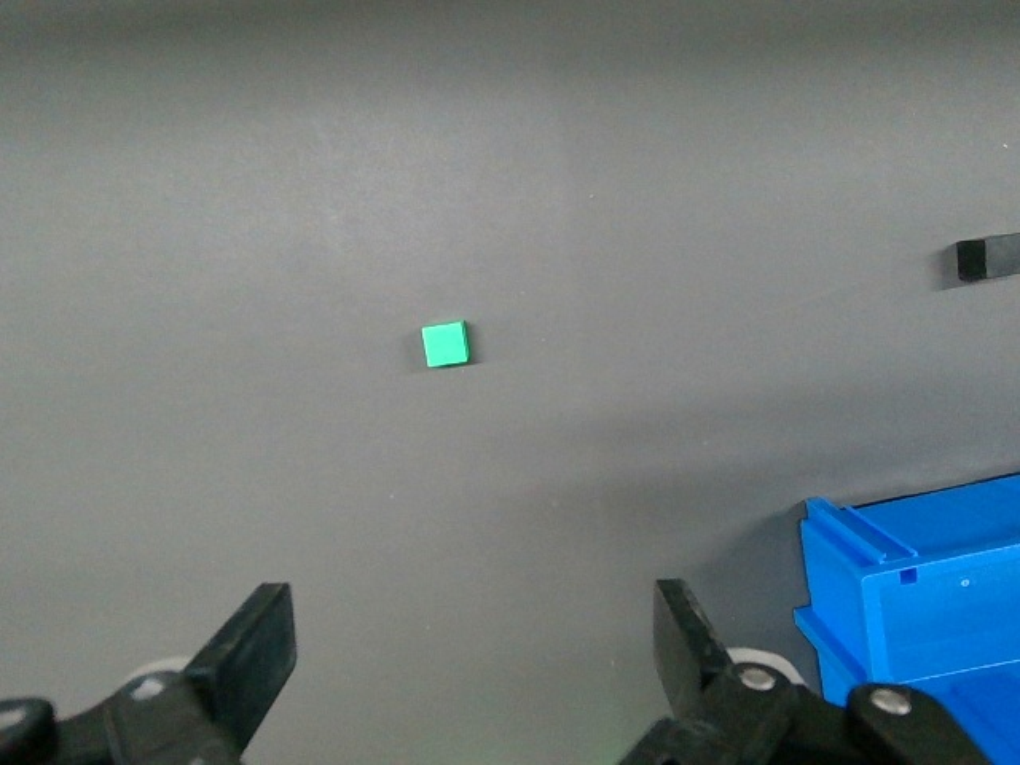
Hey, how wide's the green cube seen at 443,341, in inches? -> Around 1.6 in.
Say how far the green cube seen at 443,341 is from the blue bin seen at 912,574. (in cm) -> Around 41.4 cm.
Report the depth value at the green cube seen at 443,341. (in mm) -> Around 543 mm.
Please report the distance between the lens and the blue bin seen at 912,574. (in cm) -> Around 46.4 cm.
